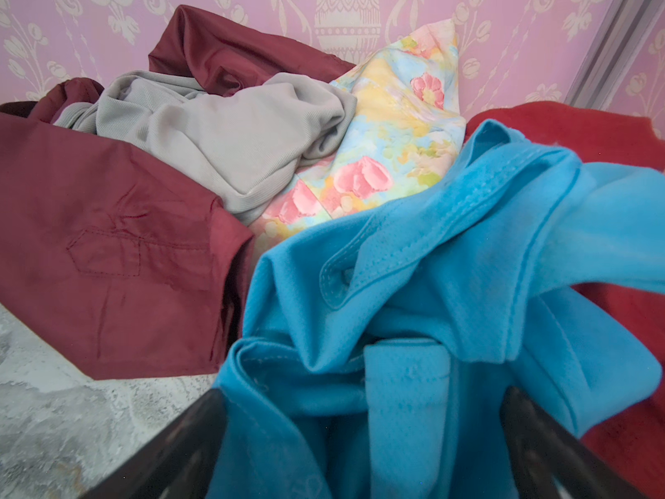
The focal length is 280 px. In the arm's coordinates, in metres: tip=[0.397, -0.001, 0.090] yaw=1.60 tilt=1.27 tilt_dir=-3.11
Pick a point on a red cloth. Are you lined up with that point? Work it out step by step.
Red cloth: pixel (647, 440)
Where the gripper would land, going straight down: (356, 402)
Offset right in the picture ≈ 0.145 m
Offset up in the picture ≈ 0.002 m
Picture right, in the arm's axes = (cos(yaw), sin(yaw)) = (cos(1.60), sin(1.60)) = (-0.029, 1.000)
Picture up, in the arm's axes = (-sin(yaw), cos(yaw)) = (-1.000, -0.029)
Move = offset right × picture right + offset up × picture up = 0.145 × (-0.029, 1.000) + 0.002 × (-1.000, -0.029) = (-0.006, 0.145) m
New position = tip + move = (0.397, -0.001) + (-0.006, 0.145) = (0.391, 0.144) m
Distance to move = √((-0.006)² + 0.145²) = 0.145 m
Lined up (within 0.02 m)? 0.145 ≥ 0.02, so no
